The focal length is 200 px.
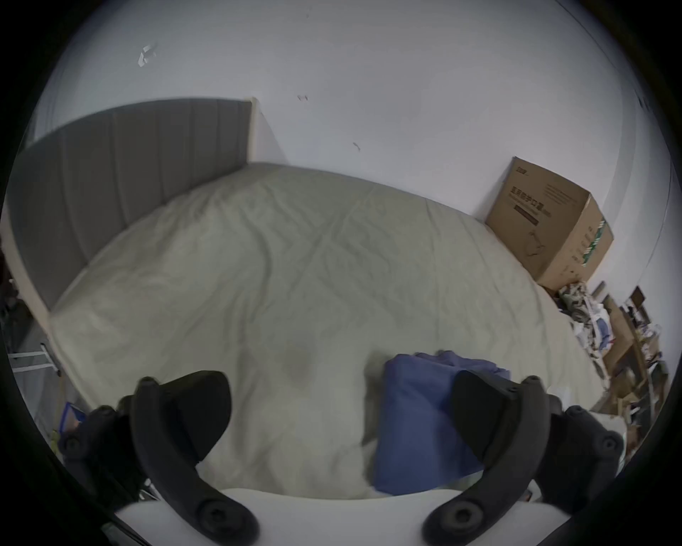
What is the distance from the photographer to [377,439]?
6.51 inches

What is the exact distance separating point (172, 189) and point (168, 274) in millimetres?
441

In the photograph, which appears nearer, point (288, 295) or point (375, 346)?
point (375, 346)

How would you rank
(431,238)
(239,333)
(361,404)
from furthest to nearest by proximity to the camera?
(431,238) → (239,333) → (361,404)

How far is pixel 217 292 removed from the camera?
0.899ft

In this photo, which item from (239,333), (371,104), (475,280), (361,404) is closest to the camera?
(361,404)

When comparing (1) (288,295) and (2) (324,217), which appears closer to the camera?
(1) (288,295)

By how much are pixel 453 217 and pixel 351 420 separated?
0.989 m

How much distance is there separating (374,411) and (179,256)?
415 millimetres

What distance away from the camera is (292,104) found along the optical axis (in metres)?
0.791

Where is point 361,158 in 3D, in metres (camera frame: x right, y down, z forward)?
(0.107, -0.616, 0.966)

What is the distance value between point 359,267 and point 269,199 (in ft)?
1.224

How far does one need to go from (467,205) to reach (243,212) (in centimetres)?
121.1

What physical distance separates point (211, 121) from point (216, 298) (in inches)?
29.41

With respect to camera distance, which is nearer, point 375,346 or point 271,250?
point 375,346

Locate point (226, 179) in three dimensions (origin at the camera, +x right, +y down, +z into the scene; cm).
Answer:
(-46.8, -38.4, 67.7)

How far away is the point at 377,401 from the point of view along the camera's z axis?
8.23 inches

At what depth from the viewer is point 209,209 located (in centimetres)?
46.0

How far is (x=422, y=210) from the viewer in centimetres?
80.9

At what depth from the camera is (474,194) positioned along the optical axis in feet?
3.265

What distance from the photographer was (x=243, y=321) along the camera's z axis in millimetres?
251

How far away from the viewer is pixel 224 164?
0.725 metres

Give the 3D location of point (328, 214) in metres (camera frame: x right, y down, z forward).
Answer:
(-0.036, -0.169, 0.556)
